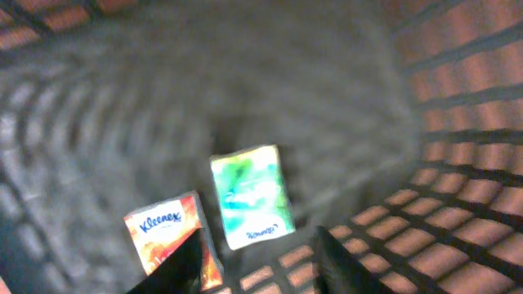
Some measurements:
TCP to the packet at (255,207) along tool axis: 105 mm
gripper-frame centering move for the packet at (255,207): left by 5 mm / down by 69 mm
